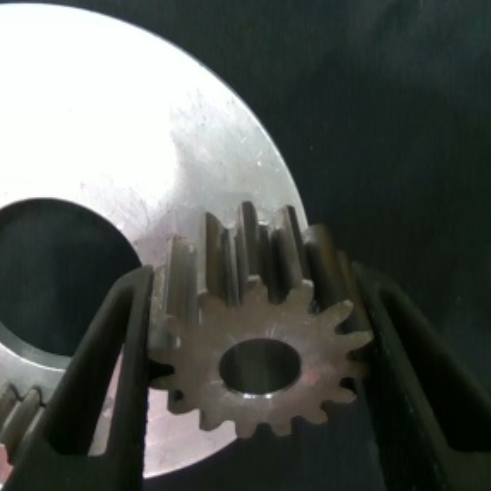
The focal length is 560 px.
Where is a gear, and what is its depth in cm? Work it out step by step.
Pixel: (237, 344)
Edge pixels: (188, 242), (299, 416)
Size in pixels = √((299 - 188)² + (416 - 242)²) = 206 px
Physical size ≈ 4.0 cm
Depth = focal length · physical size / size in pixels = 560 · 4.0 / 206 = 10.9 cm
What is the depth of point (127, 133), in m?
0.135
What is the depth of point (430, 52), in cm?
12.4
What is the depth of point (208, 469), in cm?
18.4
